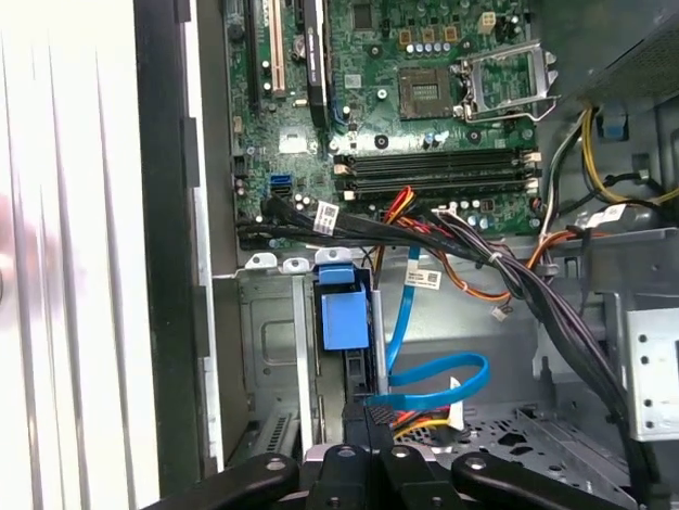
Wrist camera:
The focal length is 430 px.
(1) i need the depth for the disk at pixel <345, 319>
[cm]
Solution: 20.4 centimetres
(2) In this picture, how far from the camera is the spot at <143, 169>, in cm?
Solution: 18.8 centimetres
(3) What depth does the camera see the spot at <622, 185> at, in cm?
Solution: 35.6 centimetres
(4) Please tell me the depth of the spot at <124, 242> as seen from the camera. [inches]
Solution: 14.3 inches
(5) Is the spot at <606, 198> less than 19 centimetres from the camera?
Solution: No
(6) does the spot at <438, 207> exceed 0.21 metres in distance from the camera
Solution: Yes
